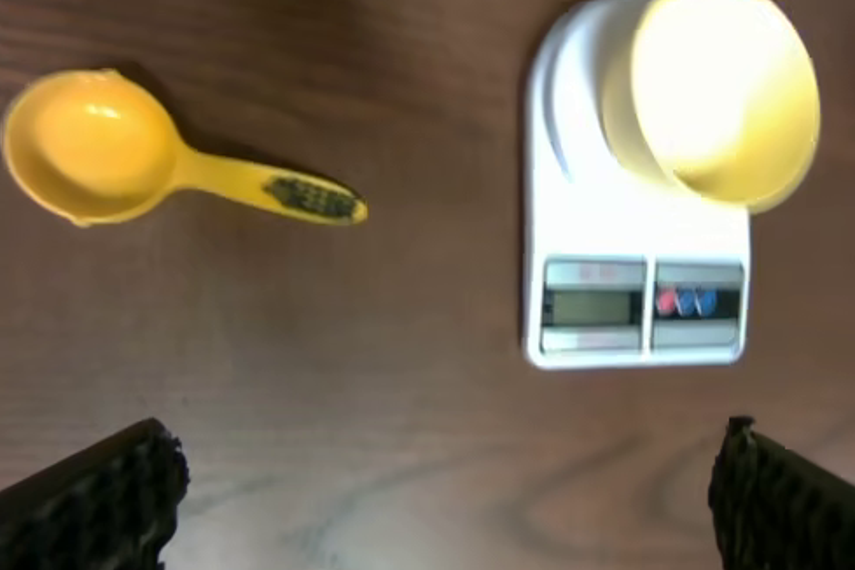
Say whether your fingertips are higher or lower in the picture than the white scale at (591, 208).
The fingertips are lower in the picture.

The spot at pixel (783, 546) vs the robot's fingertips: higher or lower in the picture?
In the picture, the spot at pixel (783, 546) appears lower than the robot's fingertips.

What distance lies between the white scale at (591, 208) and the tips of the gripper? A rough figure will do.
Distance is 25 cm.

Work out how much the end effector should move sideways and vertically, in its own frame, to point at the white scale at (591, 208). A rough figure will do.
Go 8 cm right and 4 cm down.

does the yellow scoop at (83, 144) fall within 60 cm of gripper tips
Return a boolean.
true

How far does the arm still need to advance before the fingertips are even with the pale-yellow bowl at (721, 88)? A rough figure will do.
27 cm in the pointing direction.

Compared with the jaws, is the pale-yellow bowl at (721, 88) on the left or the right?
The pale-yellow bowl at (721, 88)? right.

